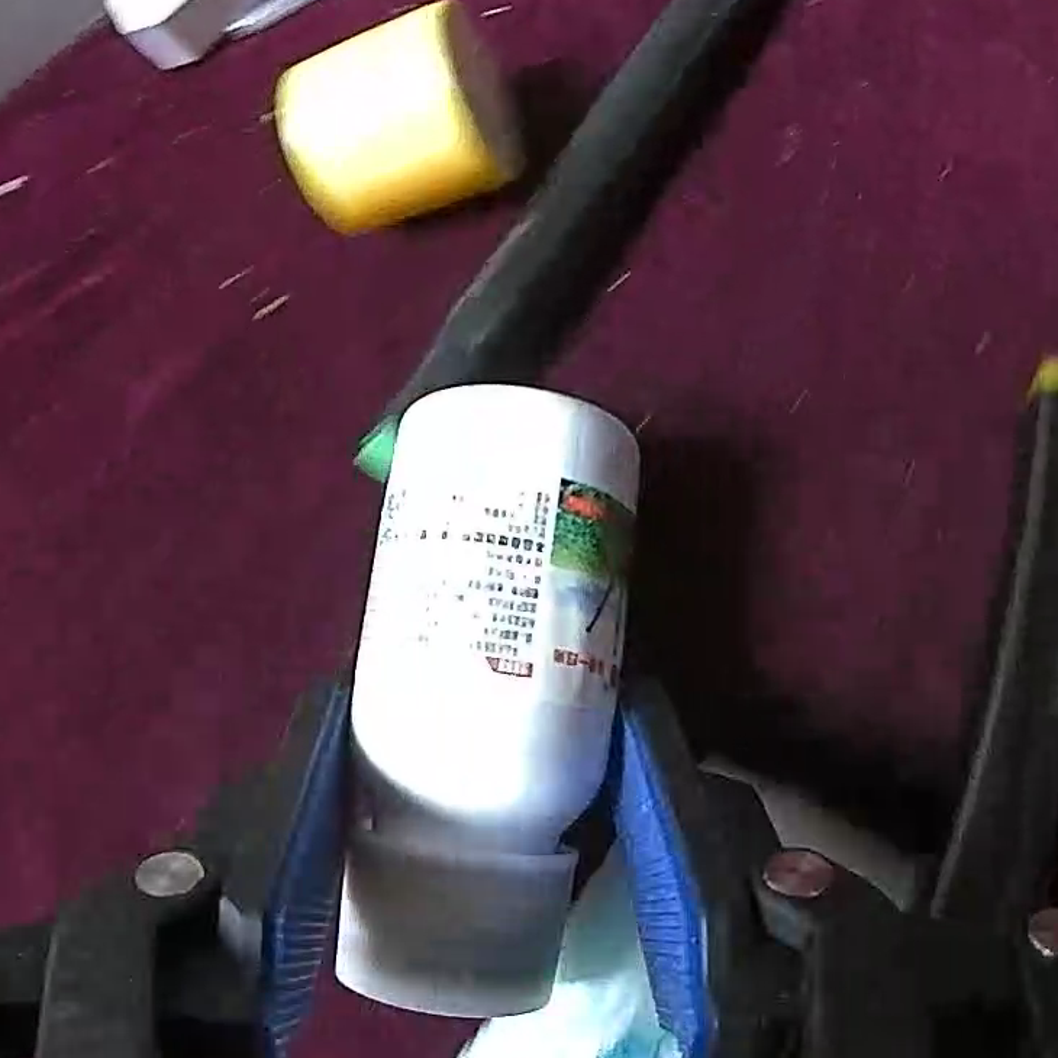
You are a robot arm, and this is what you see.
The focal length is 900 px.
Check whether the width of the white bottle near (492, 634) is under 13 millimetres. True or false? false
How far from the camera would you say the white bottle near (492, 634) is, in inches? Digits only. 3.8
